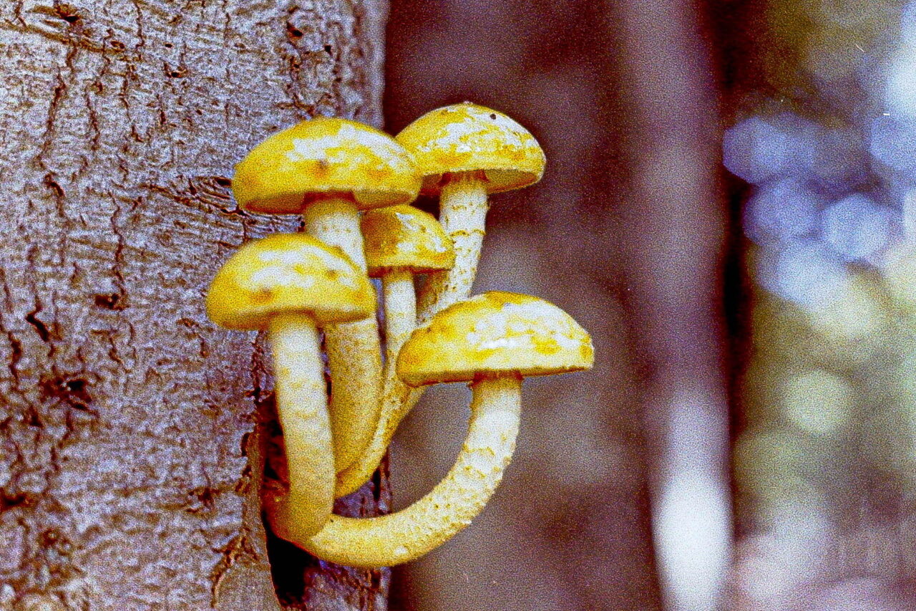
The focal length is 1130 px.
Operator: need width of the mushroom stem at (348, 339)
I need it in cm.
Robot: Just about 1.7 cm.
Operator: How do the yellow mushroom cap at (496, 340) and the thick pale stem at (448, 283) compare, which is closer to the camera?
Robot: That would be the yellow mushroom cap.
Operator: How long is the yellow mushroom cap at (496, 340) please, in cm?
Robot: It's 5.6 cm long.
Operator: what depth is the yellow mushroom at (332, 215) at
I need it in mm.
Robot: About 344 mm.
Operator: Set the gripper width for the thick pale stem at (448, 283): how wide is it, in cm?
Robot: Best guess: 1.5 cm.
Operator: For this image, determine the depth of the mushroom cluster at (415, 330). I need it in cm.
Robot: Maybe 35.0 cm.
